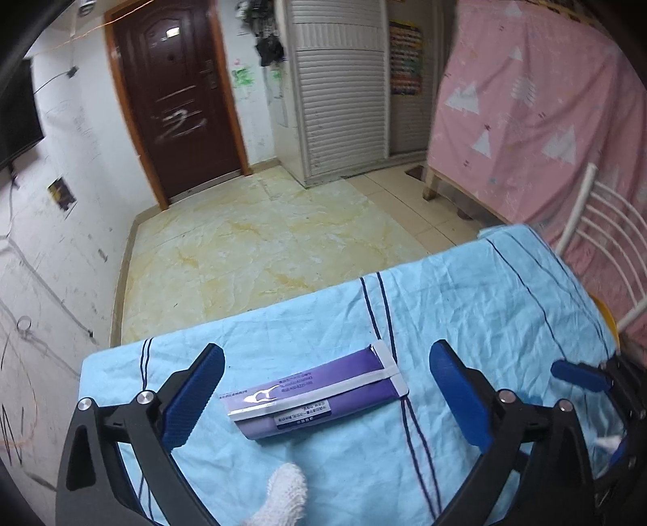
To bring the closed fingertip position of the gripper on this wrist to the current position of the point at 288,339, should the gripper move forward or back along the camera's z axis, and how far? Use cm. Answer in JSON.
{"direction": "forward", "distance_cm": 5.3}

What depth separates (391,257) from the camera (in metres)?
1.278

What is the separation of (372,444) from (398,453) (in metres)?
0.019

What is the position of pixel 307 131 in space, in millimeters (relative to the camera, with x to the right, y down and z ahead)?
(-116, -970, 1467)

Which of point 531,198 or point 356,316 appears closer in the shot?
point 356,316

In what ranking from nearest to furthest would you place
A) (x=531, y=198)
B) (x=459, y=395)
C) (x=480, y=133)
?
(x=459, y=395), (x=531, y=198), (x=480, y=133)

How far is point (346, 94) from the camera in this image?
136.7 cm

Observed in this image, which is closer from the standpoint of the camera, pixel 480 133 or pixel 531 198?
pixel 531 198

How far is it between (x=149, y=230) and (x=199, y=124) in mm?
973

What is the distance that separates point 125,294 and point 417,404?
1.764m

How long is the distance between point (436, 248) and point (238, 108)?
72.39 inches

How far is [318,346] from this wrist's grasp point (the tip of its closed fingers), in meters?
0.051

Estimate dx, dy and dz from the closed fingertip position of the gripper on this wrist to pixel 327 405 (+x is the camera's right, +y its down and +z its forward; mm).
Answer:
(2, 44, 6)

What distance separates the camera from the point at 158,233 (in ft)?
5.341

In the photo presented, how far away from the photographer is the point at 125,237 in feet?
4.920

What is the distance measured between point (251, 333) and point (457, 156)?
4.908ft

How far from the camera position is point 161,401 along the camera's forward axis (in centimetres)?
6.4

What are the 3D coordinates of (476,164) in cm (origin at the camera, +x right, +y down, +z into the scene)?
(84.4, -61.9, 108.9)

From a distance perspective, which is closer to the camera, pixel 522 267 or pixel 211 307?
pixel 522 267

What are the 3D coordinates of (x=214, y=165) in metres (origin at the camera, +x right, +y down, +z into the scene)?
(-0.980, -0.977, 1.898)

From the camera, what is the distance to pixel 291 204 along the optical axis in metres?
1.675

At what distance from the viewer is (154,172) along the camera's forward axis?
1.617 meters

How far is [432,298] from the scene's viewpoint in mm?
196

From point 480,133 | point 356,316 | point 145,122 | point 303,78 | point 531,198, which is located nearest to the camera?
point 356,316

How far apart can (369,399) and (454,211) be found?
5.588 ft

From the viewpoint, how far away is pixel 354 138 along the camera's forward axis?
1.651 metres

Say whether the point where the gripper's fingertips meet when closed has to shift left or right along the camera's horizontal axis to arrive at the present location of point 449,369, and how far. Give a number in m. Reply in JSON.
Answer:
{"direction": "right", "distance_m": 0.053}
